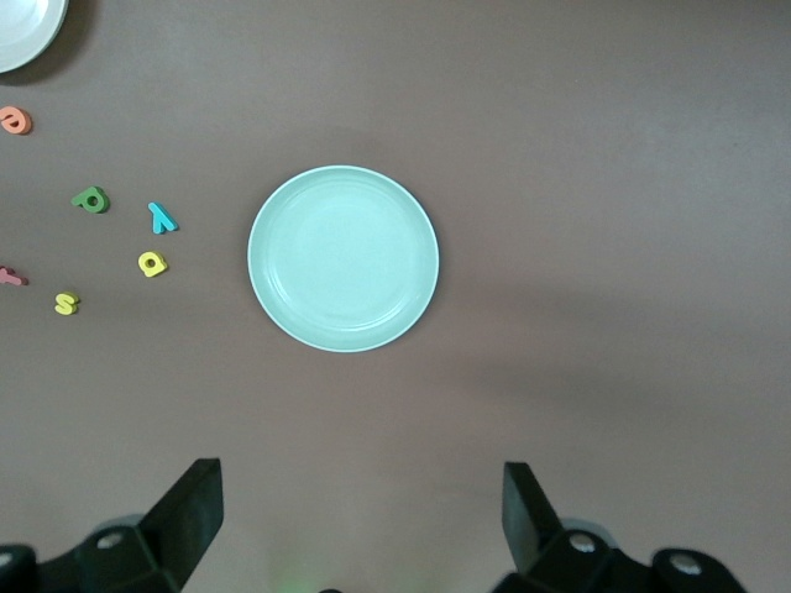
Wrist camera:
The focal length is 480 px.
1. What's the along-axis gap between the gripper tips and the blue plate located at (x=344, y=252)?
roughly 36.6 cm
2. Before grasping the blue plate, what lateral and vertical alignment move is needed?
left by 4.5 cm; up by 6.8 cm
